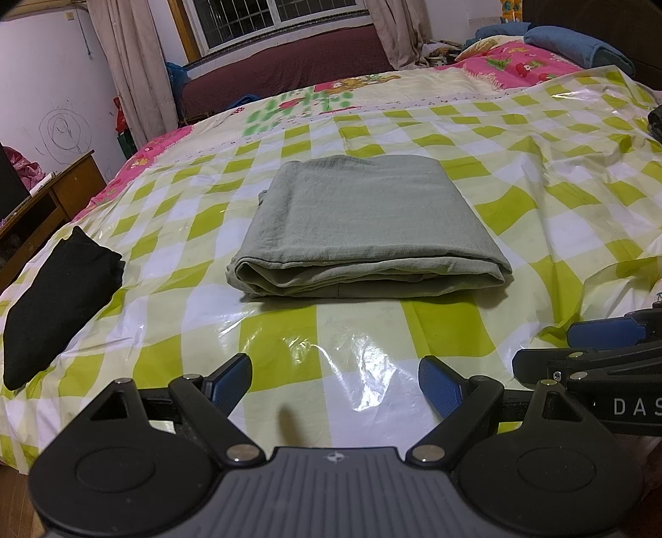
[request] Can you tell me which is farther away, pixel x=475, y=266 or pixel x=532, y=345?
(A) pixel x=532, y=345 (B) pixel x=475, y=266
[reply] (B)
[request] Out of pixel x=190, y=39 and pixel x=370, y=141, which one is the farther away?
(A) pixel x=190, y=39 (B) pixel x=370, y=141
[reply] (A)
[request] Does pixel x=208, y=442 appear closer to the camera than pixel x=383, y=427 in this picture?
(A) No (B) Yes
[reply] (B)
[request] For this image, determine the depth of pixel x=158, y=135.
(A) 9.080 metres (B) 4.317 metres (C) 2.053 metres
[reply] (C)
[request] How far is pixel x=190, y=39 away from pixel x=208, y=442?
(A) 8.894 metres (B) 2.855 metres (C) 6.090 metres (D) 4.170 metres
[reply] (B)
